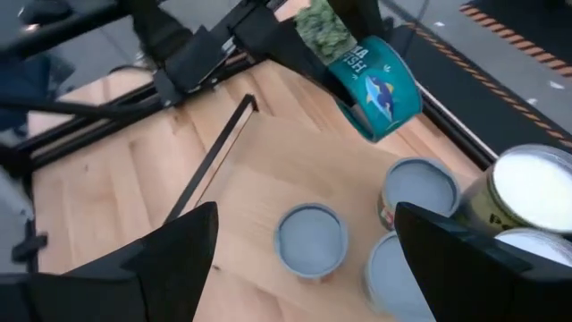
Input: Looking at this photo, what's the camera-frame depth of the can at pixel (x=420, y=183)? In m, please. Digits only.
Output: 0.265
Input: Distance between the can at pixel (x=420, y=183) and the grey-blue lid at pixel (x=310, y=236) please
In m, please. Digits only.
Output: 0.112
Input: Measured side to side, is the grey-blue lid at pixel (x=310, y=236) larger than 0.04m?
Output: Yes
